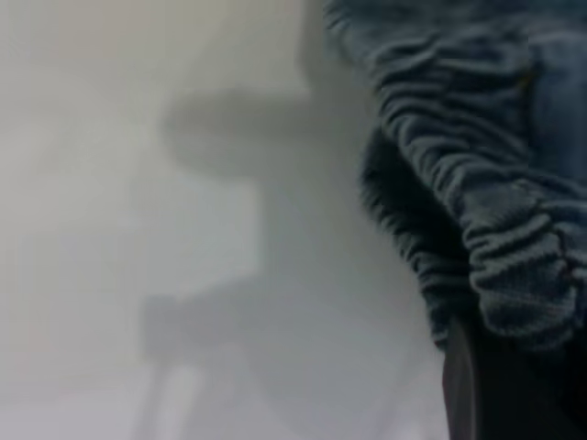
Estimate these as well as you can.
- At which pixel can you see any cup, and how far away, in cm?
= no cup visible
- Given the point at <171, 190> and the ruffled elastic at <514, 275>, return the one closer to the camera.
= ruffled elastic at <514, 275>
